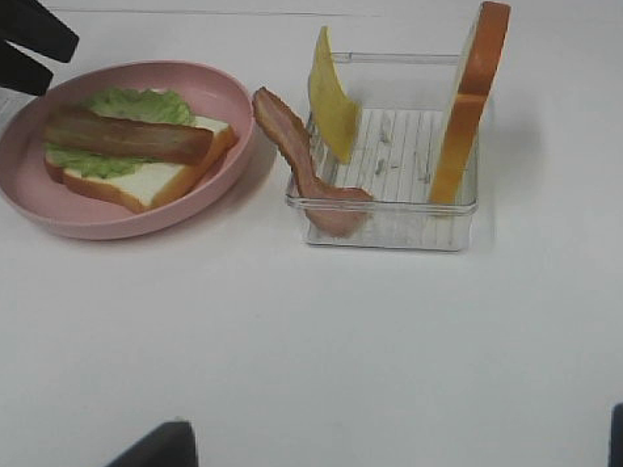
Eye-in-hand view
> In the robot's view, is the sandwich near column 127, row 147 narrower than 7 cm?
Nope.
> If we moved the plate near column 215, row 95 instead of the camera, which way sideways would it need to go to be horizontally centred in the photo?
Right.
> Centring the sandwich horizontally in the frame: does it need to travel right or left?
Right.
